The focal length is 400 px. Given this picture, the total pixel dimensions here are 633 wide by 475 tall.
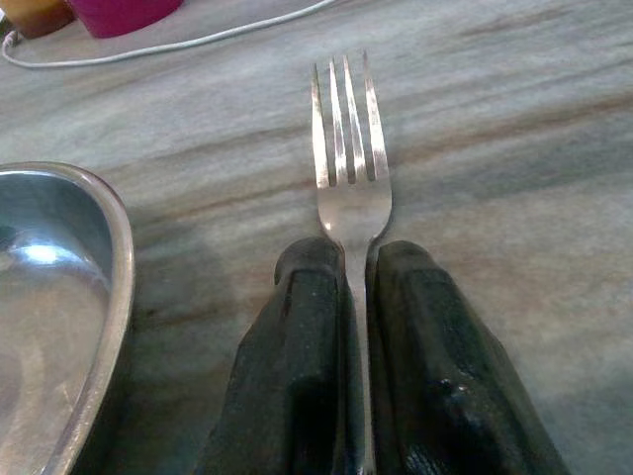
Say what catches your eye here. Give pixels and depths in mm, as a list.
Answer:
- fork [355, 210]: 123 mm

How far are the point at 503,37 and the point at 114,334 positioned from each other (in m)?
0.168

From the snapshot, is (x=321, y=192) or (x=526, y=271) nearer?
(x=526, y=271)

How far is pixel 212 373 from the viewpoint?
9.1cm

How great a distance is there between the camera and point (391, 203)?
12.1 centimetres

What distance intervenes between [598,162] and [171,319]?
12.1 cm

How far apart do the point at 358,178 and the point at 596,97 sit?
0.251 feet

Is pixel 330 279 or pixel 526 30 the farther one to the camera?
pixel 526 30

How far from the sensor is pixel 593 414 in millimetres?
71

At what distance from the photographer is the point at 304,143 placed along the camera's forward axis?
14.2 centimetres

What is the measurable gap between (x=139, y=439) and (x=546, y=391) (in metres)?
0.083

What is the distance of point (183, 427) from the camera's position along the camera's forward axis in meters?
0.085

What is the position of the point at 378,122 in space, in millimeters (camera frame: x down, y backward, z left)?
(-38, -142, -22)

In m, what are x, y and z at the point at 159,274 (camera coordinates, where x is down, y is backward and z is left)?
(0.013, -0.116, 0.045)

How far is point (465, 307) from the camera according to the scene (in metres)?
0.078

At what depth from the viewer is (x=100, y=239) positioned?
11.3 cm

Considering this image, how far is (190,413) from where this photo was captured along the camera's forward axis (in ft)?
0.285

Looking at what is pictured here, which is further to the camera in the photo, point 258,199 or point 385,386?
point 258,199
